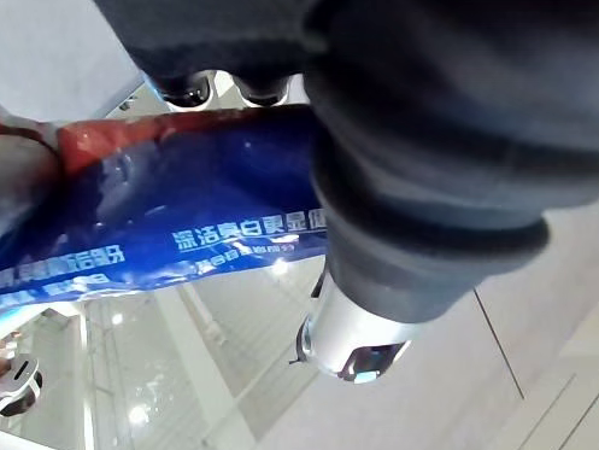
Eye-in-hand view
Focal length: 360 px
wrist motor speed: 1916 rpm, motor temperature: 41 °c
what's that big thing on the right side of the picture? it's a ribbed black rubbery part with a silver end, probably part of the gripper.
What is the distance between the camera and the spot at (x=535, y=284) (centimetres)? roughly 97.9 cm
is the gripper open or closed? it's hard to tell from this angle whether it's open or closed.
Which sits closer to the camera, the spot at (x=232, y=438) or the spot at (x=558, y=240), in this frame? the spot at (x=232, y=438)
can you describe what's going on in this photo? a shiny blue and red package with white chinese writing stretches across the left side of a close-up view. dark gripper parts, including a ribbed black piece with a silver end, fill the top and right. behind them are pale surfaces and a glassy area with bright reflections.
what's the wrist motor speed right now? 1916 rpm
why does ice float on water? ice is less dense than liquid water, because its molecules spread out as it freezes.
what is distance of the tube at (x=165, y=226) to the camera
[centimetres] roughly 11.9 cm
